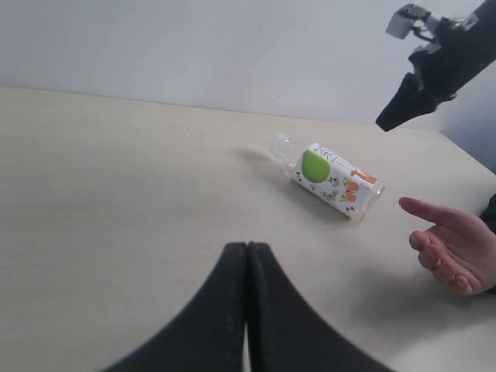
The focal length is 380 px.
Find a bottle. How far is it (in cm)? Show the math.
Position in the image: (314, 167)
Endpoints: (311, 191), (336, 154)
Apparent size = sqrt((336 - 311)^2 + (191 - 154)^2) = 45 px
Actual size ≈ 6.8 cm
Distance = focal length * actual size / apparent size = 380 * 6.8 / 45 = 57.4 cm
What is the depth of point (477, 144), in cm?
114.7
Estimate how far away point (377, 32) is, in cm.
74.2
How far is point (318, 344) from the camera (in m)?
0.067
